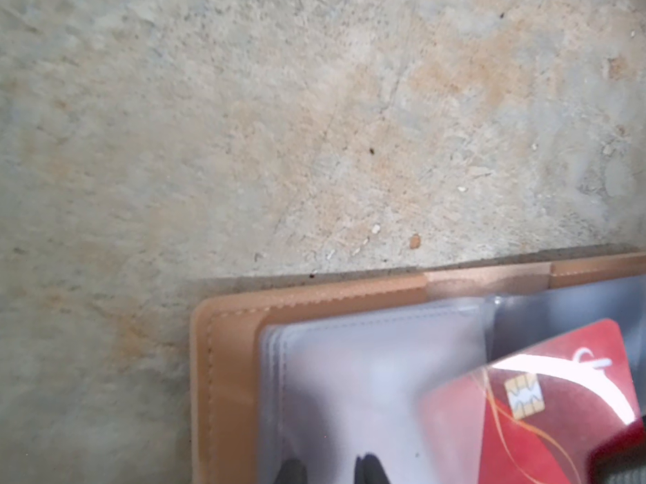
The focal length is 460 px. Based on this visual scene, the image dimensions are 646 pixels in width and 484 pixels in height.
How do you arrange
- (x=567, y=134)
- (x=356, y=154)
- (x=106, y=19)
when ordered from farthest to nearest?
(x=567, y=134)
(x=356, y=154)
(x=106, y=19)

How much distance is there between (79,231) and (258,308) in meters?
0.038

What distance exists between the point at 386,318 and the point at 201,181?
2.13 inches

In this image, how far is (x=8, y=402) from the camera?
0.280ft

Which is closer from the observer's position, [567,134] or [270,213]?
[270,213]

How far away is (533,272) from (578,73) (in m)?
0.057

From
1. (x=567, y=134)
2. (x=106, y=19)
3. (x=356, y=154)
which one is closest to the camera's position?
(x=106, y=19)

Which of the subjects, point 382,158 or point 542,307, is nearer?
point 382,158

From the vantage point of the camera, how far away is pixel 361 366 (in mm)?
114

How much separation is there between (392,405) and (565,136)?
89 millimetres

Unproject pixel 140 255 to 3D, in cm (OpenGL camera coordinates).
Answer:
(-3.5, -0.2, -9.1)

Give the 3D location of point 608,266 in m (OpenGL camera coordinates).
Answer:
(0.093, -0.007, -0.150)

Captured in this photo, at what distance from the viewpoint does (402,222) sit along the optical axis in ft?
0.377

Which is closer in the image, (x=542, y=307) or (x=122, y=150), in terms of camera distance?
(x=122, y=150)

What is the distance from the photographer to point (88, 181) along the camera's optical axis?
8.5 cm

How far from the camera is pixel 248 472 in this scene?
0.348 feet

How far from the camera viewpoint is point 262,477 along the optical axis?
0.354 feet

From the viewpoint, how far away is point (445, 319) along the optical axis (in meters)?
0.123

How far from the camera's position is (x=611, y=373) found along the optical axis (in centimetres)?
14.0

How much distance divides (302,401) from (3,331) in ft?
0.200

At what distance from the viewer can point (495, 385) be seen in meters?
0.130

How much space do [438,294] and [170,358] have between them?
0.221 ft

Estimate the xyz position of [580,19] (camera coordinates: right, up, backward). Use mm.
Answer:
(76, 61, -131)
